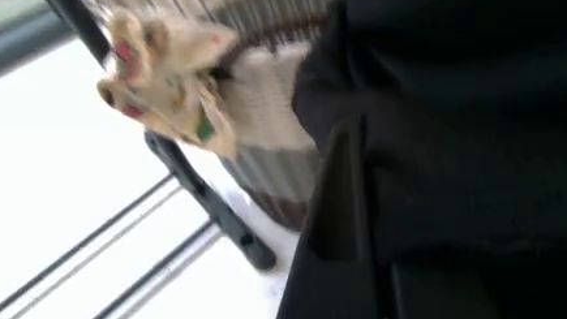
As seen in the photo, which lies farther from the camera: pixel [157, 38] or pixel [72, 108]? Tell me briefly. Pixel [72, 108], by depth.
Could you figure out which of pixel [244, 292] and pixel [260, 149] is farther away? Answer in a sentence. I think pixel [244, 292].
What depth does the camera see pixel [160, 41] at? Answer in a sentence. The camera is 34.1 centimeters from pixel [160, 41].
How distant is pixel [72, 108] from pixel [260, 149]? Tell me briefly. Straight line: 72.5 centimeters.
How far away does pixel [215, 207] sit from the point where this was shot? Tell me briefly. Looks like 81.0 centimeters.
